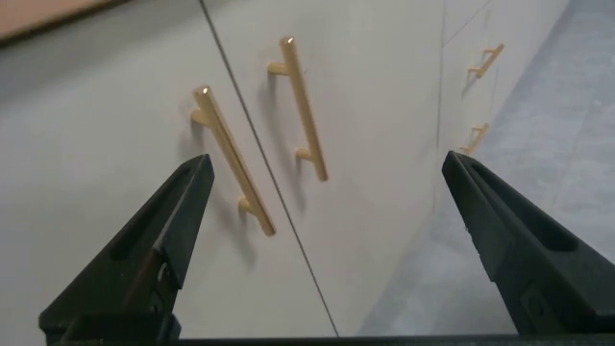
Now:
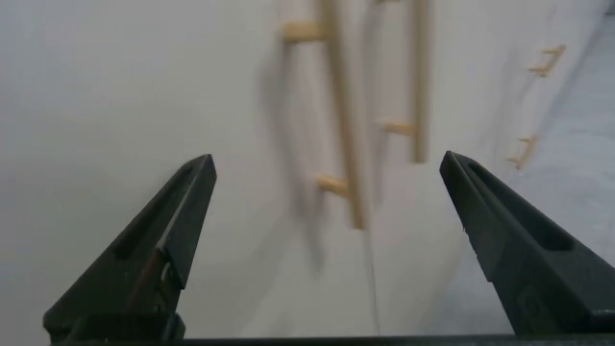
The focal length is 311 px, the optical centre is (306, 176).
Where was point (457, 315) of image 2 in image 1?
[414, 289]
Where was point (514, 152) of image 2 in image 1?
[466, 141]
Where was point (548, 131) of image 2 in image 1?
[509, 115]
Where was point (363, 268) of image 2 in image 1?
[295, 258]
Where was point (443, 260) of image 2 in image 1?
[389, 244]
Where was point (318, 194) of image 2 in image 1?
[239, 210]
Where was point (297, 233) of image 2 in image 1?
[226, 240]
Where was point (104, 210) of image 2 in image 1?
[84, 245]
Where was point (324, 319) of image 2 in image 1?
[263, 298]
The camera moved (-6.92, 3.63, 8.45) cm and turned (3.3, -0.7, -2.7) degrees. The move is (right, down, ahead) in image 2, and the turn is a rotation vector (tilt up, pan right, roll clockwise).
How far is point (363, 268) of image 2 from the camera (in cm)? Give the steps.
In image 1: (295, 258)
Lens distortion: small
With the camera's turn undone = (295, 258) rotated by (-3.3, 0.7, 2.7) degrees = (294, 277)
Shift in x = 294 - 363 = -69 px
Pixels from centre = 294 - 306 = -12 px
Depth = (focal length * move right - pixels from centre * move ahead) / shift = (311 * (-6.92) - (-12) * 8.45) / (-69) = (-2152.12 - (-101.4)) / (-69) = -2050.72 / (-69) = 29.7 cm
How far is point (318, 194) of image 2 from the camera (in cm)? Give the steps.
In image 1: (239, 210)
Lens distortion: small
With the camera's turn undone = (239, 210) rotated by (-3.3, 0.7, 2.7) degrees = (241, 225)
Shift in x = 241 - 318 = -77 px
Pixels from centre = 241 - 306 = -65 px
Depth = (focal length * move right - pixels from centre * move ahead) / shift = (311 * (-6.92) - (-65) * 8.45) / (-77) = (-2152.12 - (-549.25)) / (-77) = -1602.87 / (-77) = 20.8 cm
